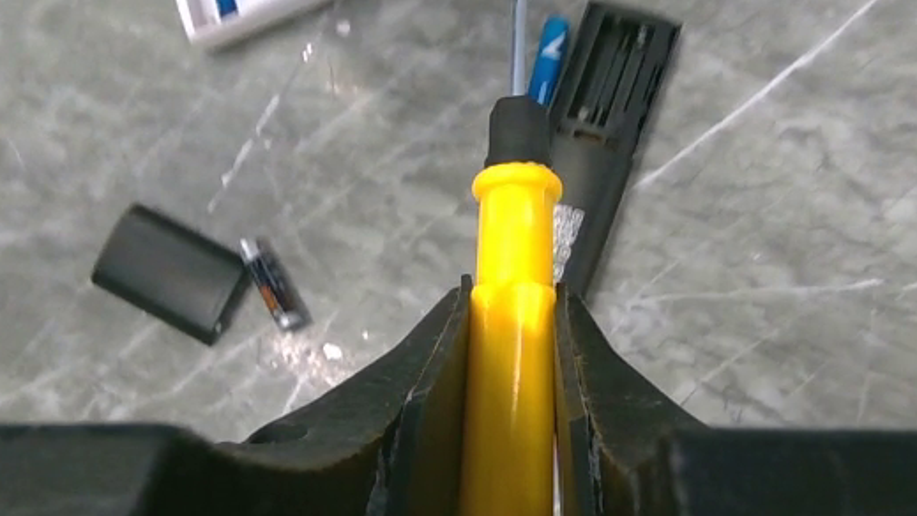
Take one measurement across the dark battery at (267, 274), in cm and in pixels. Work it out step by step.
Actual size ~ 4.2 cm
Edges: (248, 239), (296, 327)
Size in the image = sqrt((296 - 248)**2 + (327 - 239)**2) = 100 px
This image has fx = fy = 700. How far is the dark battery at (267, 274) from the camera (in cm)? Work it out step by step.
Distance from the camera = focal length * actual size / size in the image = 700 * 4.2 / 100 = 29.4 cm
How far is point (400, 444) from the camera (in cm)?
8.1
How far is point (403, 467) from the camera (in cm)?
8.1
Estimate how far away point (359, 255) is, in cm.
29.0
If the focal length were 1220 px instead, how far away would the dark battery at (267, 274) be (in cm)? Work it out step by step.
Distance from the camera = focal length * actual size / size in the image = 1220 * 4.2 / 100 = 51.2 cm
